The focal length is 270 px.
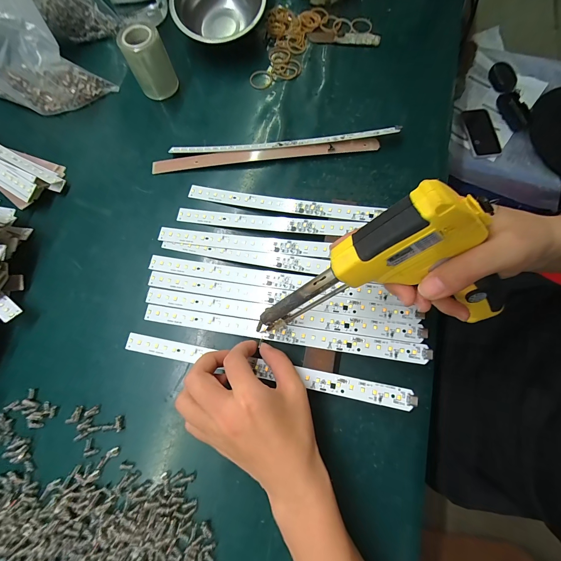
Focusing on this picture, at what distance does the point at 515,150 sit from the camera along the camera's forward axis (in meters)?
0.73

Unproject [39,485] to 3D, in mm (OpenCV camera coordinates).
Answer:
(-227, 193, 259)

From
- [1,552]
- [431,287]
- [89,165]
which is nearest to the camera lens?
[431,287]

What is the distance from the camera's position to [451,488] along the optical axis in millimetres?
368

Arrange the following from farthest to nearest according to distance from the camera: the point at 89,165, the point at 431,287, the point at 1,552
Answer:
1. the point at 89,165
2. the point at 1,552
3. the point at 431,287

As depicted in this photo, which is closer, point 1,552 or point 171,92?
point 1,552

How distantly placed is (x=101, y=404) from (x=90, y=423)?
17 mm

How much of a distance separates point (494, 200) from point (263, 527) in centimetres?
91.6

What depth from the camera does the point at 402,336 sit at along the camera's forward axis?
0.25m

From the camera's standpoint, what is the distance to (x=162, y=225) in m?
0.33

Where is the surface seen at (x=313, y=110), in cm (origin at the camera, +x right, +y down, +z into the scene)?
(4.4, -22.8, 36.9)

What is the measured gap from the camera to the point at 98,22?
422mm

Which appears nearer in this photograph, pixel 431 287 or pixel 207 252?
pixel 431 287

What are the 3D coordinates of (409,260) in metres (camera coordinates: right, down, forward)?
(0.083, -0.013, 0.177)

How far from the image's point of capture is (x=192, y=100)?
0.39 metres

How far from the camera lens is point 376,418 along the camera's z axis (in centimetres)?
26.0

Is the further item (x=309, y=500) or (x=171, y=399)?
(x=171, y=399)

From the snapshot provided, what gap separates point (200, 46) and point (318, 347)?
0.43m

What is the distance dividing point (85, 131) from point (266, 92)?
25.9cm

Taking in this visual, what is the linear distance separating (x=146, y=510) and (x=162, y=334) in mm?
155

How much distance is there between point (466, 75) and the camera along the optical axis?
0.80 m

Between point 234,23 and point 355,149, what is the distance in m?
0.29

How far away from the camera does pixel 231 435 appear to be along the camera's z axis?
202mm
